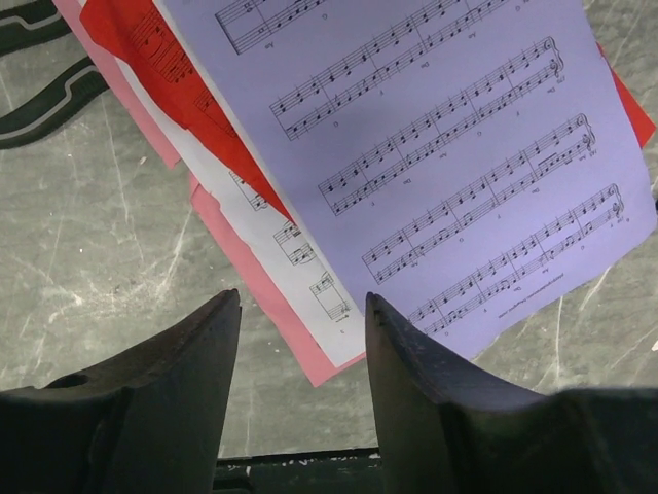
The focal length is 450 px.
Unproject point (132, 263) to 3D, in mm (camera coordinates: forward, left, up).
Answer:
(262, 118, -10)

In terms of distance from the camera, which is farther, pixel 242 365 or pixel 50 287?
pixel 242 365

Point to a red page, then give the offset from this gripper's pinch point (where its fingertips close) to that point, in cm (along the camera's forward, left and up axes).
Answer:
(132, 32), offset (6.7, 8.8, 12.4)

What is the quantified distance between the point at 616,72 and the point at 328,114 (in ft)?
0.63

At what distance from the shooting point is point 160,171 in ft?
0.83

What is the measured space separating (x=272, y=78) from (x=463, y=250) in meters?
0.16

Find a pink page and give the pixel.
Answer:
[290,326]

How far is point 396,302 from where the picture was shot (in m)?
0.29

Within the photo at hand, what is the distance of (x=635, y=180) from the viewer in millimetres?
297

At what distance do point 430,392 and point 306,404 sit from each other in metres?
0.25

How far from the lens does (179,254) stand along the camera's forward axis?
0.27 meters

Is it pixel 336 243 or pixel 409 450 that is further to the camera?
pixel 336 243

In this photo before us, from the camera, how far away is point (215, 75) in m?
0.23

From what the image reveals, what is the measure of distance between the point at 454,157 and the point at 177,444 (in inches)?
9.40

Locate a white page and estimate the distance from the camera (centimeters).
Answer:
(295,262), 27.4 centimeters

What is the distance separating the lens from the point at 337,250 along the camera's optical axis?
27.4 centimetres

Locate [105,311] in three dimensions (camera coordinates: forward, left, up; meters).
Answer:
(0.266, 0.136, -0.039)

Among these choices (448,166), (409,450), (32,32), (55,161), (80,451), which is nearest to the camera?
(80,451)

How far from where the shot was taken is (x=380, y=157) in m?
0.27

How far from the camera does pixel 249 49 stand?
0.23 metres
